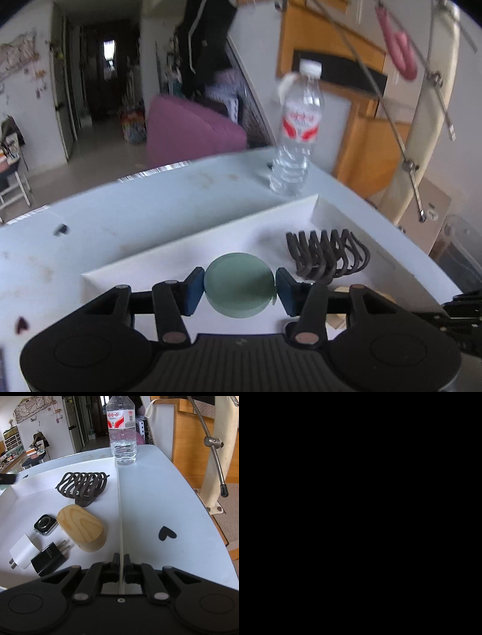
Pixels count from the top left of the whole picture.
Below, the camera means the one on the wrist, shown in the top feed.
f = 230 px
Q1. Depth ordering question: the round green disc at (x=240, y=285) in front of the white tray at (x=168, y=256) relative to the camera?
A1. Yes

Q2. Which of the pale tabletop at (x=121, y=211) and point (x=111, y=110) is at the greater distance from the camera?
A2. Point (x=111, y=110) is the farther one.

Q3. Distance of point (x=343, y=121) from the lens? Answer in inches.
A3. 15.3 in from the camera.

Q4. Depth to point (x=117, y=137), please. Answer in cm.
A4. 245.9 cm or so.

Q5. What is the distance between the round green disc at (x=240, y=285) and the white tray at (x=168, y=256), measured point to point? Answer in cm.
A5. Close to 11.9 cm.

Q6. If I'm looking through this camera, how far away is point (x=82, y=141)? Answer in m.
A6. Around 2.410 m.

